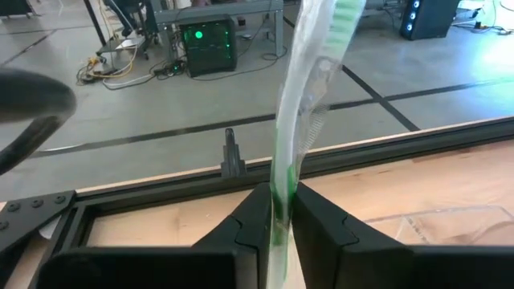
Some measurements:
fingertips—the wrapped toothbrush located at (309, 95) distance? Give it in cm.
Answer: Something like 4.3 cm.
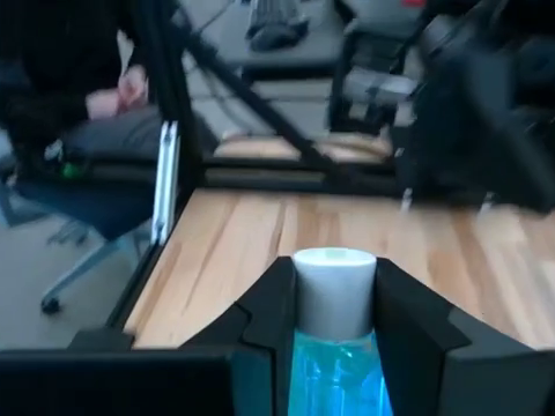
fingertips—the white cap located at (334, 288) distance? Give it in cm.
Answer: Something like 2.0 cm.
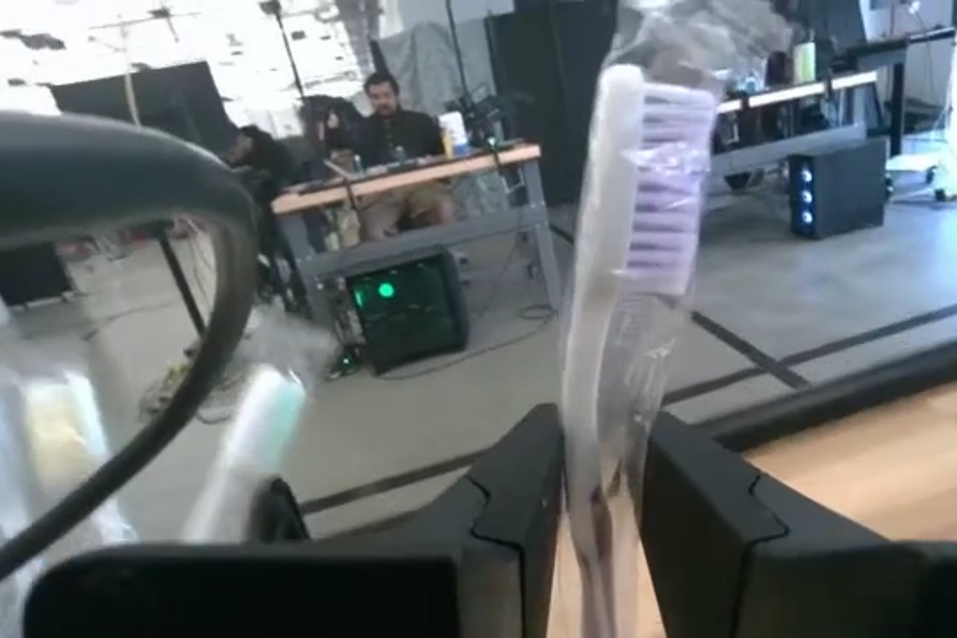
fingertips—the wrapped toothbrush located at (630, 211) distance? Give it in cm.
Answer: Something like 4.4 cm.
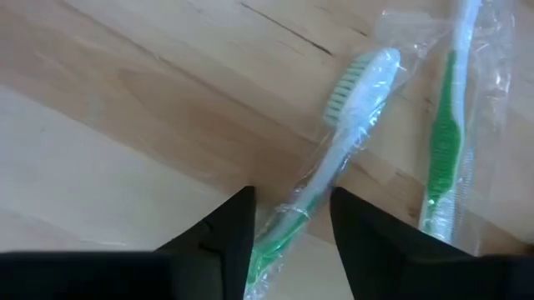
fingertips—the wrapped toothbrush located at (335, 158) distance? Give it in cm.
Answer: Something like 2.3 cm.
